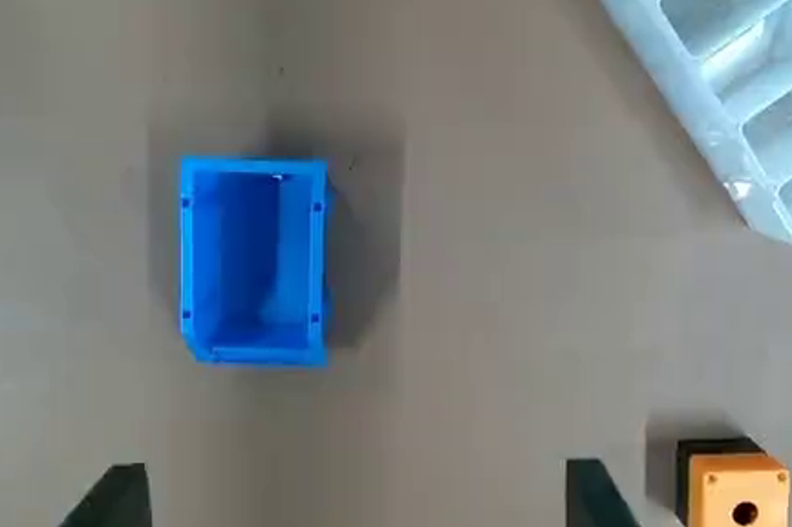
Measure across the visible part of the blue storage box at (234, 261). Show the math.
Physical size: about 11.0 cm
Opposite edges: (181, 261), (322, 261)
Size in the image = 322 - 181 = 141 px
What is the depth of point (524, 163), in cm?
62.1
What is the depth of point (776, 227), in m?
0.563
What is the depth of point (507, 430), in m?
0.650
